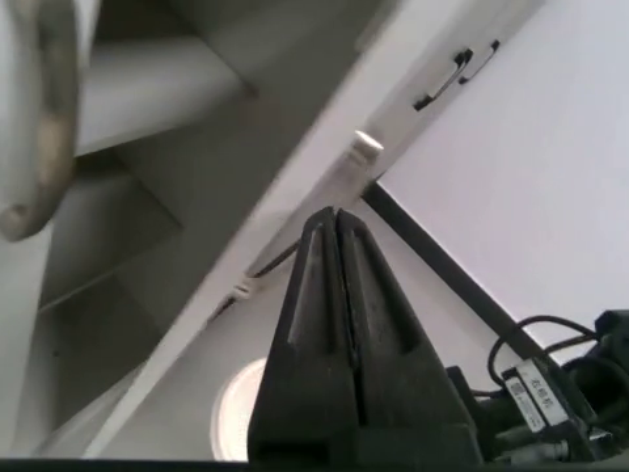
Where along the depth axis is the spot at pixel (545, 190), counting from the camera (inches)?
41.5 in
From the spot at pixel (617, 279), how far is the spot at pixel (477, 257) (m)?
0.320 m
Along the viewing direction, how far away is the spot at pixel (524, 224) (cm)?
109.5 cm
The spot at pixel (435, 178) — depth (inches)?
44.8 in
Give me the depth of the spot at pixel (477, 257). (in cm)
117.1 cm
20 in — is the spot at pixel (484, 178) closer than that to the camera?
no
